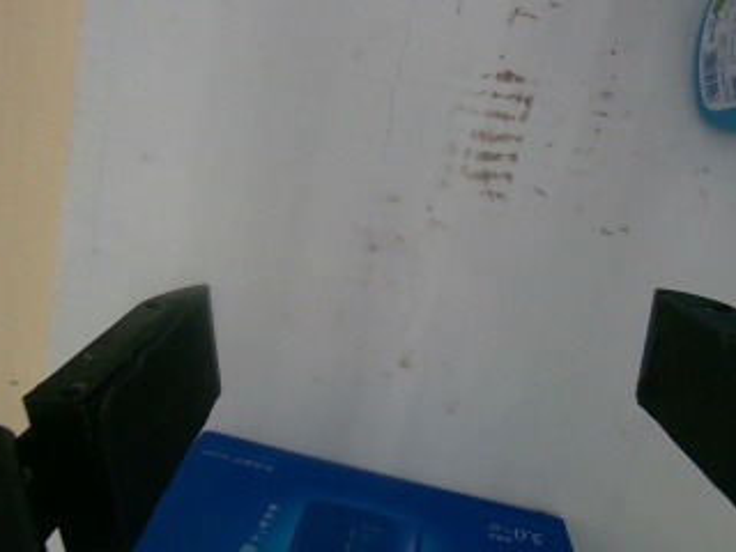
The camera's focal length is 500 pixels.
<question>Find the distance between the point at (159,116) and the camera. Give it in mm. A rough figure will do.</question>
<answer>313 millimeters</answer>
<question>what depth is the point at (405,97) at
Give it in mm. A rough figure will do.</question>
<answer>290 millimeters</answer>
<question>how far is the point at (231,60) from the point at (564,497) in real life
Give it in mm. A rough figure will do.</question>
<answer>342 millimeters</answer>
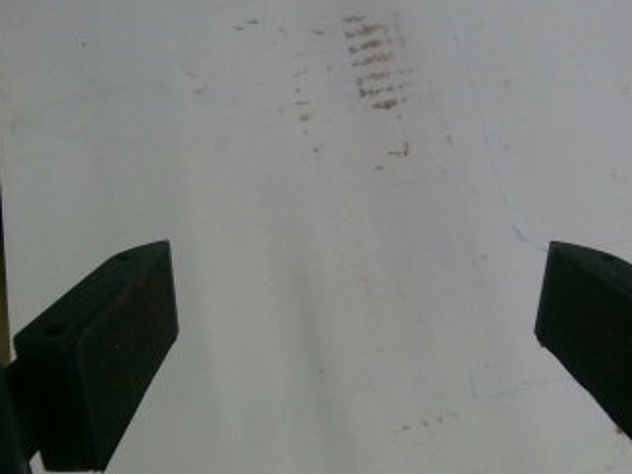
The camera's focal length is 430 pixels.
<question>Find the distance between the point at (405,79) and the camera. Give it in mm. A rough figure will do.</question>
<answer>285 millimeters</answer>
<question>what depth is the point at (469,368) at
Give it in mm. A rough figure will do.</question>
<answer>251 millimeters</answer>
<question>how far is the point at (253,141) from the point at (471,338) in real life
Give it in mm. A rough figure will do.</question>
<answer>178 millimeters</answer>
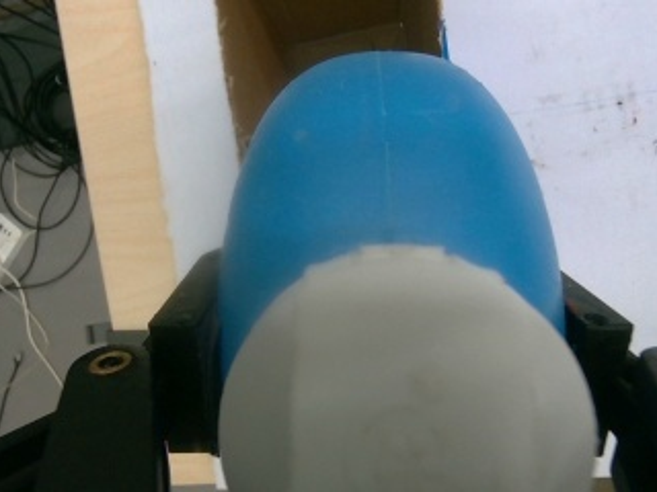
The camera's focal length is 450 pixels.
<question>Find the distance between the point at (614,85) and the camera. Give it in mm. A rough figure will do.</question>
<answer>329 millimeters</answer>
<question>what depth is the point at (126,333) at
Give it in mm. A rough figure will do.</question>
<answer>427 millimeters</answer>
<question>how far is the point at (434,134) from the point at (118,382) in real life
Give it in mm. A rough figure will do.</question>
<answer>63 millimeters</answer>
